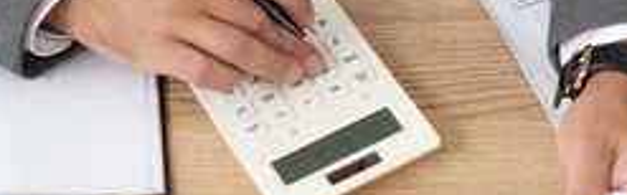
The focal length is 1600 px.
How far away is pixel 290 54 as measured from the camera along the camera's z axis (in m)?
1.11

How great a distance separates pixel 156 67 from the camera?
1110 millimetres

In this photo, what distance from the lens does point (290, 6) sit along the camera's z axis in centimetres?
111

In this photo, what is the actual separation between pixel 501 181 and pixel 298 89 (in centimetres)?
15

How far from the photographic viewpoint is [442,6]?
1148 millimetres

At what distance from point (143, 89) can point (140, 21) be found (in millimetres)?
48

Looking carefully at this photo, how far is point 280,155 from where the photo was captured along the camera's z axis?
1072 millimetres

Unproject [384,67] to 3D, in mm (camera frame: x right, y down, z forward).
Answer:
(49, -21, 1105)

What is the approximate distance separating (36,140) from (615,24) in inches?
15.7

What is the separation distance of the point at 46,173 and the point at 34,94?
0.07 m

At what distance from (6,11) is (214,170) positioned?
19 centimetres

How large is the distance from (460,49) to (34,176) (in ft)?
1.01

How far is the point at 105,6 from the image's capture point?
3.71ft

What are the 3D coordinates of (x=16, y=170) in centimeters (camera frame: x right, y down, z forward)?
(-20, 5, 107)

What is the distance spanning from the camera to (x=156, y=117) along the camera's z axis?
111 centimetres

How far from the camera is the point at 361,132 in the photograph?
107 centimetres

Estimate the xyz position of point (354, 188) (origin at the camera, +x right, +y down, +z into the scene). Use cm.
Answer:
(3, 6, 106)

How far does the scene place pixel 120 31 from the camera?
112 centimetres
